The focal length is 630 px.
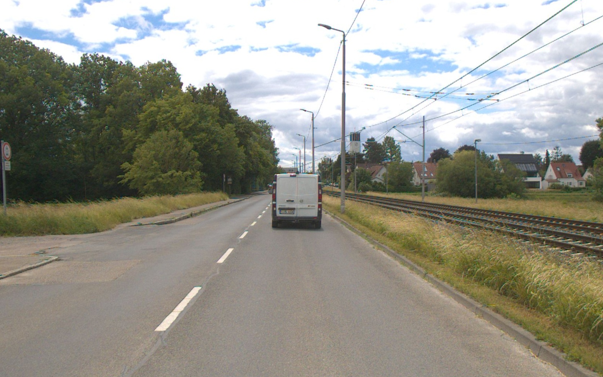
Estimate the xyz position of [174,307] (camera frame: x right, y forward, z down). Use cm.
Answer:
(-160, 798, 143)

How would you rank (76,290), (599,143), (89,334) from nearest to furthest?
(89,334)
(76,290)
(599,143)

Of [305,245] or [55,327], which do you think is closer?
[55,327]

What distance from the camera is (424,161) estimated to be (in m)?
65.8

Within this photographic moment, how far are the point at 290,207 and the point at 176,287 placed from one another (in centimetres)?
1250

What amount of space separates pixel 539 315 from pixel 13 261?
11.0m

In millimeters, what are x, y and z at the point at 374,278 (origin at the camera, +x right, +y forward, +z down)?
(1245, 10715, 1461)

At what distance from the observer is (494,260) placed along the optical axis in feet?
28.7

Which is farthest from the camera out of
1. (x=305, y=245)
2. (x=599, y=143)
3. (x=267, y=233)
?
(x=599, y=143)

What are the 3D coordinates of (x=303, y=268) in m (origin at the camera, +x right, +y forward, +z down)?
(0.04, 11.96, 1.44)

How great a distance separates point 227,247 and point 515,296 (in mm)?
8831

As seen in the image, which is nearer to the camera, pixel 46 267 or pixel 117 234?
pixel 46 267

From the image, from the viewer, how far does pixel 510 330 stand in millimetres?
6853

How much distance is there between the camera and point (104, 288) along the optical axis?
31.7 feet

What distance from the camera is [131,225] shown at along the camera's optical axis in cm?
2584

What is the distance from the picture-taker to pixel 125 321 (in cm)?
722

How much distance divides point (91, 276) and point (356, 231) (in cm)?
1219

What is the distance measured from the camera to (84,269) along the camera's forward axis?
12263mm

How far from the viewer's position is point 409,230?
13967 millimetres

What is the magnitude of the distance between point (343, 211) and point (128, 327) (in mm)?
25559

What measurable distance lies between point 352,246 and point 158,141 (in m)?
60.3

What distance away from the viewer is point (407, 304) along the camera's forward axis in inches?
333

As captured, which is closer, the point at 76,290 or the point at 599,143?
the point at 76,290
